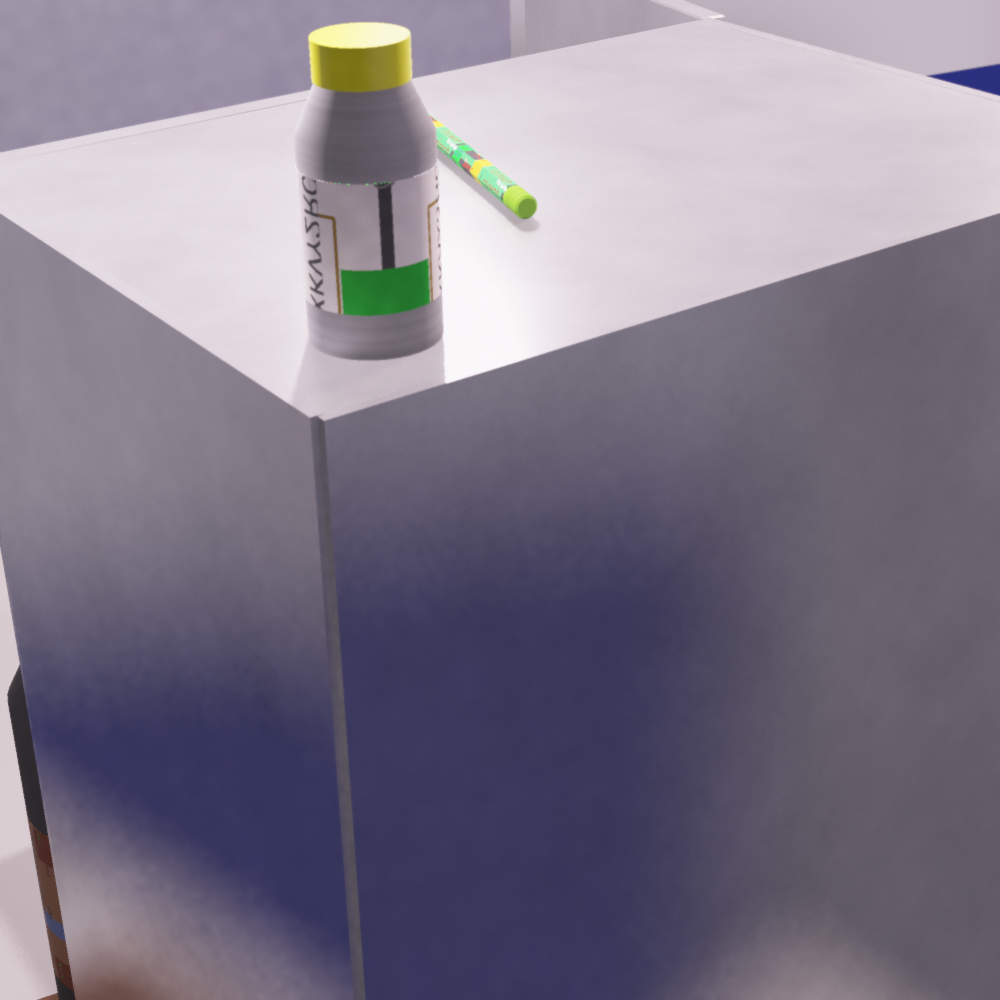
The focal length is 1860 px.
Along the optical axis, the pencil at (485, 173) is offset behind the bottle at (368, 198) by 163 millimeters.
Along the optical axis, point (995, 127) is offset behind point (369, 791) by 175 millimeters.
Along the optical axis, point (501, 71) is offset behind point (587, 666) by 231 millimeters.
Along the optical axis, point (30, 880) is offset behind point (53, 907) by 183 millimeters.
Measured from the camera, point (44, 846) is 1066 millimeters away.
